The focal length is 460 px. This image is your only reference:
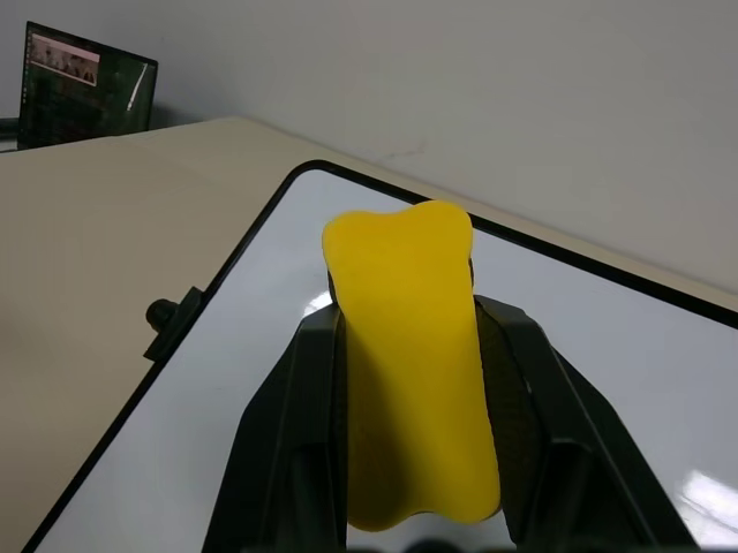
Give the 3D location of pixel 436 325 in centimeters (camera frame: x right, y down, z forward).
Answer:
(1.5, 1.0, 9.4)

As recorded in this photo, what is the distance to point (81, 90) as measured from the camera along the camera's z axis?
2.708 ft

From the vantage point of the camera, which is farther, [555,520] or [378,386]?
[378,386]

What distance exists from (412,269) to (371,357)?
0.022 m

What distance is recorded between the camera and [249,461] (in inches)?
2.41

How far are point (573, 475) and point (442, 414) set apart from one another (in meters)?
0.029

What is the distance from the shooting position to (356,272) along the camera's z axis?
0.100 metres

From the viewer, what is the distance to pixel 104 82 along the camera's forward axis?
812 mm

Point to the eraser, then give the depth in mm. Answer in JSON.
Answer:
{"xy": [412, 358], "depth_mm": 92}

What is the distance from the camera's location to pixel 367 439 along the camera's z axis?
0.088 metres

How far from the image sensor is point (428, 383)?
0.090 metres

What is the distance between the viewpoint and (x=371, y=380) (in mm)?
91

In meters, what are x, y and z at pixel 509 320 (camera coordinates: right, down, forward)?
(0.027, 0.009, 0.085)

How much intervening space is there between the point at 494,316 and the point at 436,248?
21 millimetres

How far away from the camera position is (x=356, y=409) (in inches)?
3.54

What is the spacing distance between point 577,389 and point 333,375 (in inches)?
1.47

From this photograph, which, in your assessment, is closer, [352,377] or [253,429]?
[253,429]
